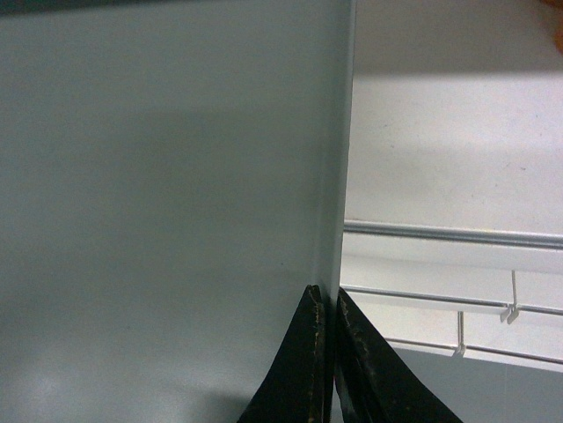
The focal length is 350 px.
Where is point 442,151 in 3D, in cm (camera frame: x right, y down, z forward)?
(11.4, -5.0, 26.0)

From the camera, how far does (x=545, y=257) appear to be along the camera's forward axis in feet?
0.76

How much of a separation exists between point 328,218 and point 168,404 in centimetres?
7.5

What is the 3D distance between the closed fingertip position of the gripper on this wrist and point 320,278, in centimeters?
0.8

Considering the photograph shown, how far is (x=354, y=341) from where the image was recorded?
0.07 meters

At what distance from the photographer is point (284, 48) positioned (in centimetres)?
13.6

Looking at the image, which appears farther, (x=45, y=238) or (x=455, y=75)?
(x=455, y=75)

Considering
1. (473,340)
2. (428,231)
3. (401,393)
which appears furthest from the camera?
(473,340)

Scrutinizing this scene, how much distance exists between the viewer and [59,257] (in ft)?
0.42

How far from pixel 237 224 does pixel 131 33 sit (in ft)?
0.35

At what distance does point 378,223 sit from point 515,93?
14.8 centimetres

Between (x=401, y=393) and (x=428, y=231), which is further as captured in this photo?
(x=428, y=231)

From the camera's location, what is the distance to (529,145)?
25.1cm

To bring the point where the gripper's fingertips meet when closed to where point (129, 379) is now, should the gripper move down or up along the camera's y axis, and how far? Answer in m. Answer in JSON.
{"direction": "down", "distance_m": 0.027}

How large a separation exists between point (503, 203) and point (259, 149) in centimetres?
19.2

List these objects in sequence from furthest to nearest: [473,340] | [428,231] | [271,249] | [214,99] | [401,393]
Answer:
[473,340] → [428,231] → [214,99] → [271,249] → [401,393]

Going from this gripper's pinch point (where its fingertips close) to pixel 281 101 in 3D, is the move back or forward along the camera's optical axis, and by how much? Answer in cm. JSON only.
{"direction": "forward", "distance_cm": 2.9}

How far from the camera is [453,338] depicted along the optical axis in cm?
68.6

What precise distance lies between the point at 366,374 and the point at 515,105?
277mm

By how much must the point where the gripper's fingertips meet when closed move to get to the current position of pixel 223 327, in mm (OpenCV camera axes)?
(-29, 11, 8)

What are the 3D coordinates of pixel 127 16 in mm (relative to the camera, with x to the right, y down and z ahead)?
(-73, -92, 160)

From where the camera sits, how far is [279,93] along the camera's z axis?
13.1cm

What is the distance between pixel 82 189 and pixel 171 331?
0.07 meters

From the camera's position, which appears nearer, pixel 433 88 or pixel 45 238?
pixel 45 238

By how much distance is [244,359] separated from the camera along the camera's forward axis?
10.6 centimetres

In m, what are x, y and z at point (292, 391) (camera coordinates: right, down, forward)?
(0.001, 0.031, 0.063)

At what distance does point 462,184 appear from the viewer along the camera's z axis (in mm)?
248
